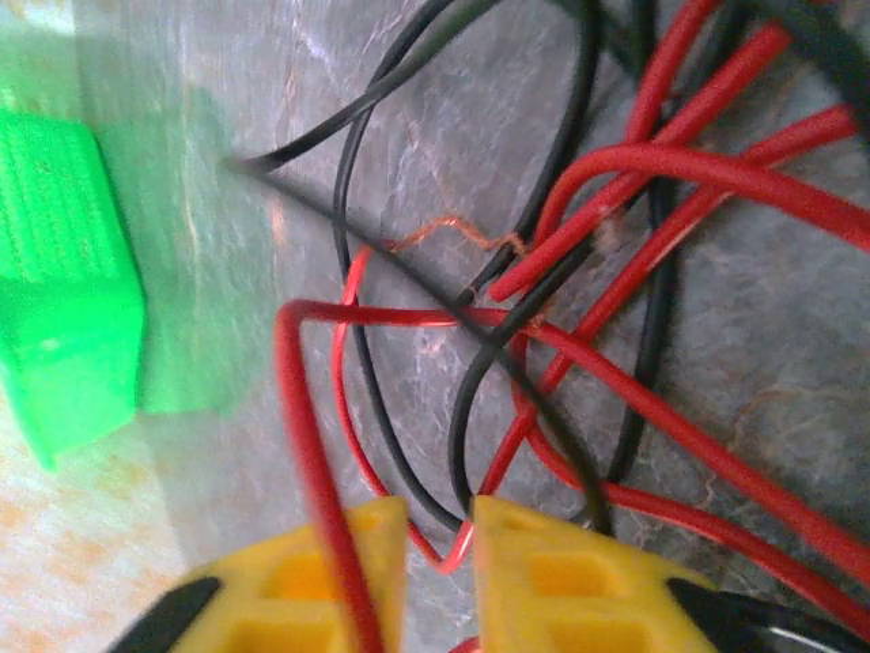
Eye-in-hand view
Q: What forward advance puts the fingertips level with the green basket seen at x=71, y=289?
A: about 0.277 metres
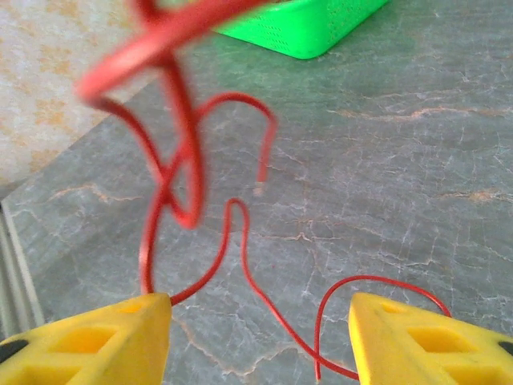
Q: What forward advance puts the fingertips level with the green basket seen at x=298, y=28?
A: about 0.375 metres
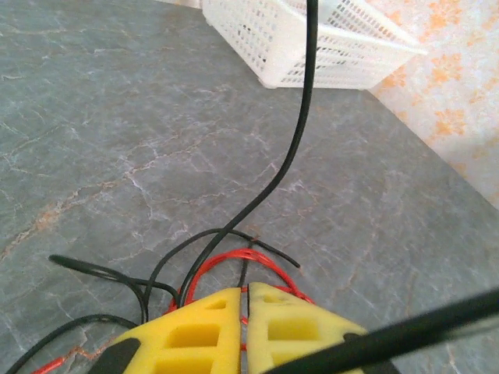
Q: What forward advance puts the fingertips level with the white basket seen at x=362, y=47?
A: about 0.367 metres
